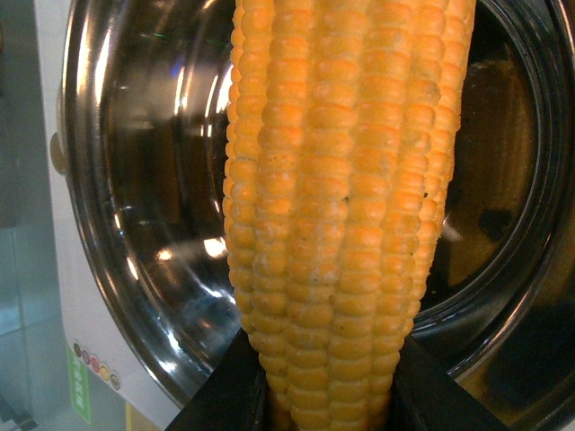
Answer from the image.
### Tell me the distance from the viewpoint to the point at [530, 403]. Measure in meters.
0.090 m.

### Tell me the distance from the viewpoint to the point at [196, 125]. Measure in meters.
0.210 m.

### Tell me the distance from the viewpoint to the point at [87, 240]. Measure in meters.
0.184 m.

